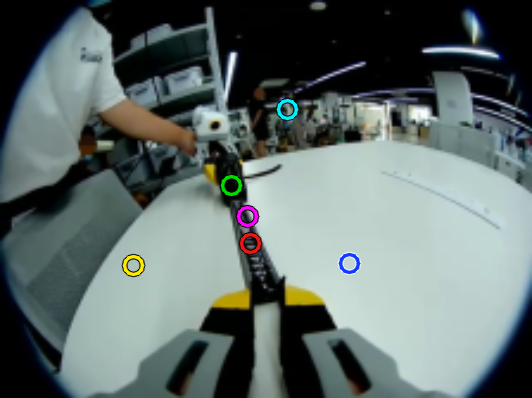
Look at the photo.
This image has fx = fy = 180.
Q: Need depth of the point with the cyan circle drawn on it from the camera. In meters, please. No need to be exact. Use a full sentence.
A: The depth at the point with the cyan circle drawn on it is 5.31 m.
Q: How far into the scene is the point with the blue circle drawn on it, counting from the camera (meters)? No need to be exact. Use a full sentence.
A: Relative to the camera, the point with the blue circle drawn on it sits at a depth of 0.14 m.
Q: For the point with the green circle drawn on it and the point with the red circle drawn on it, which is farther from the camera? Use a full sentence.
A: Between the point with the green circle drawn on it and the point with the red circle drawn on it, the greater distance from the camera belongs to the point with the green circle drawn on it.
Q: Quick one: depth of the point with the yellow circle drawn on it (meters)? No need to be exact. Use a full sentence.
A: The camera is separated from the point with the yellow circle drawn on it by 0.17 m.
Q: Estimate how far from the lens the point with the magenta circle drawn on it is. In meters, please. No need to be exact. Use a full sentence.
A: The point with the magenta circle drawn on it sits 0.23 m from the camera.
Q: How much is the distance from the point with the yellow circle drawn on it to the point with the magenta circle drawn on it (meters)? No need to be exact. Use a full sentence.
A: In the real scene, the point with the yellow circle drawn on it and the point with the magenta circle drawn on it are separated by 0.18 m, point to point.
